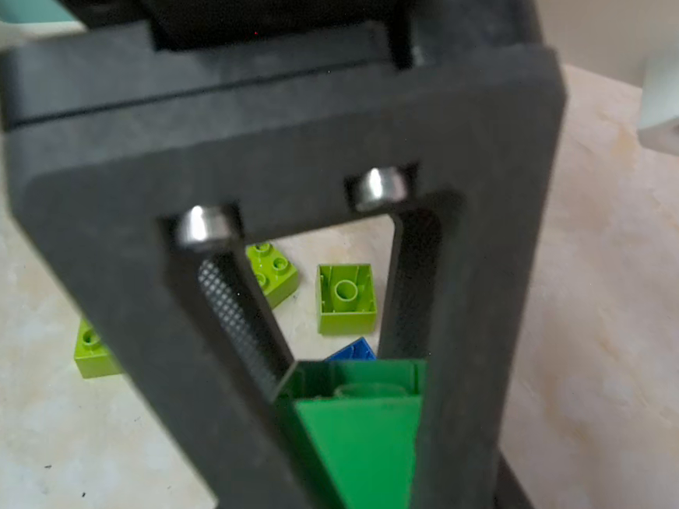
From the camera, how far is the point at (300, 488), in centimeters? Format: JSON -> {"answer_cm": 6.9}
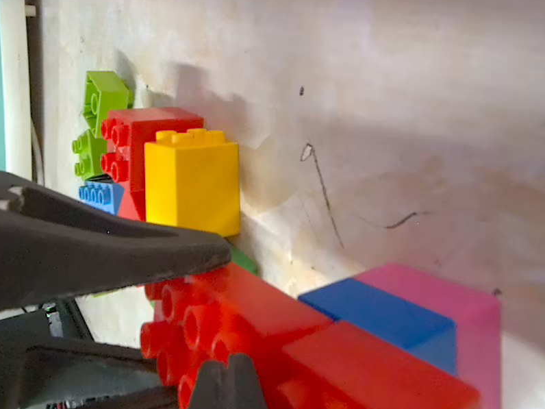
From the camera, how far is the point at (266, 37), in centimeters? Format: JSON -> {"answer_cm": 17.7}
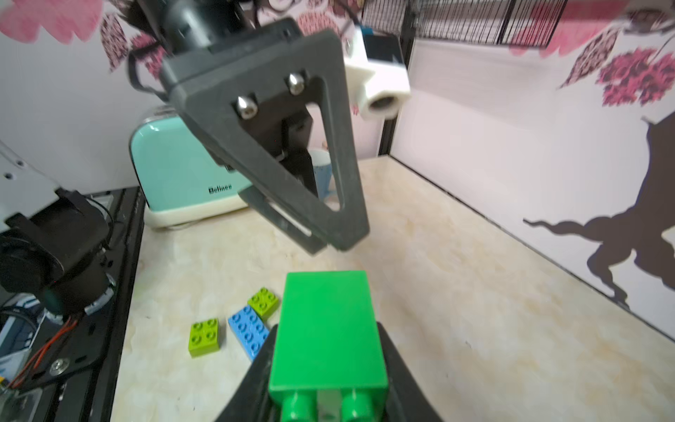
From the camera, how far is the point at (348, 312), in centimeters? Format: JSON -> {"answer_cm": 8.1}
